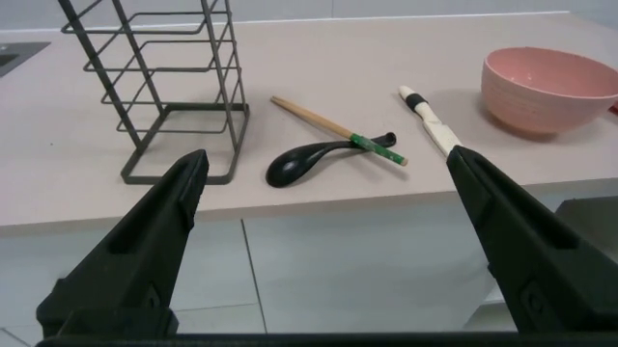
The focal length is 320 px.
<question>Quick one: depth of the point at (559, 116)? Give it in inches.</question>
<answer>13.5 inches</answer>
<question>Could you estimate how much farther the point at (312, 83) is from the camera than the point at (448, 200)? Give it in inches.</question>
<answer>7.3 inches</answer>
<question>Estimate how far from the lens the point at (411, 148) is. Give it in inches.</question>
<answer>14.9 inches</answer>
